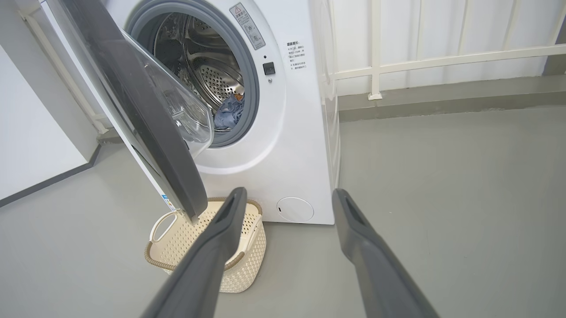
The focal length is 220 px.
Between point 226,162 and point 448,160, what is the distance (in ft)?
2.439

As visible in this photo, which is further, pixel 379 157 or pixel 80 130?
pixel 80 130

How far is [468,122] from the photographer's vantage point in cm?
93.2

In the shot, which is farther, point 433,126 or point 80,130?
point 80,130

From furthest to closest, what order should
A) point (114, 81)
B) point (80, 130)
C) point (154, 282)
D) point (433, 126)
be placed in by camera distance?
point (80, 130), point (433, 126), point (154, 282), point (114, 81)

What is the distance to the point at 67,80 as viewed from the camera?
133.0 cm

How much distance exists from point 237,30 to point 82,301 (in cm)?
83.5

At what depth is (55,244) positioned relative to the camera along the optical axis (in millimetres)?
828

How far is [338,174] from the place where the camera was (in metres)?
0.733

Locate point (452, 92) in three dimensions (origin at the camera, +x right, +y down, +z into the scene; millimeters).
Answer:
(840, -331, 1051)

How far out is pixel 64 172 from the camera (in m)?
1.318

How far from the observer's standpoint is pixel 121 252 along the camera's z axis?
2.342 feet

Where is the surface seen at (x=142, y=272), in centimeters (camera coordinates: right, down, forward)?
(-41.5, 33.7, 62.6)

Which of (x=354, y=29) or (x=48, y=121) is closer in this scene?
(x=354, y=29)

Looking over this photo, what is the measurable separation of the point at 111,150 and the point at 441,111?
2154 millimetres

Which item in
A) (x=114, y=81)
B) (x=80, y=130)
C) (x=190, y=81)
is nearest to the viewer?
(x=114, y=81)

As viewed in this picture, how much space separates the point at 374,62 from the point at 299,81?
0.815m

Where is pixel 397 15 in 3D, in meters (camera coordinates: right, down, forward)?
(0.524, -0.656, 0.964)

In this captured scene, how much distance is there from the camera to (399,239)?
20.95 inches

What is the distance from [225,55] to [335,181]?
52.6cm

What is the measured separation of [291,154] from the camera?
494 millimetres

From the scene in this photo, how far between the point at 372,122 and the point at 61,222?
5.220 ft

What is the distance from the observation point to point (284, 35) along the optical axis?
0.362 metres
